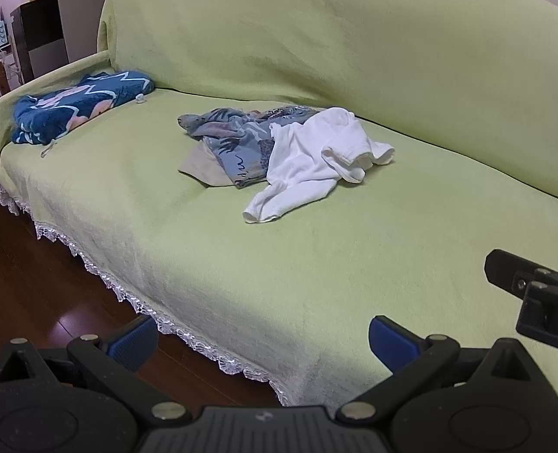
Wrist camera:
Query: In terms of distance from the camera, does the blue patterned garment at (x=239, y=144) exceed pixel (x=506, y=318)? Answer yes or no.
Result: yes
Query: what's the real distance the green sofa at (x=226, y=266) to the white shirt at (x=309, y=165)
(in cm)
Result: 22.2
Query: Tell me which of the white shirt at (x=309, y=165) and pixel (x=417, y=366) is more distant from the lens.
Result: white shirt at (x=309, y=165)
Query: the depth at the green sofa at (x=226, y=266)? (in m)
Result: 0.431
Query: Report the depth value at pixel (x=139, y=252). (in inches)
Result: 19.2
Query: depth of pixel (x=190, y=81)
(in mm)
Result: 943
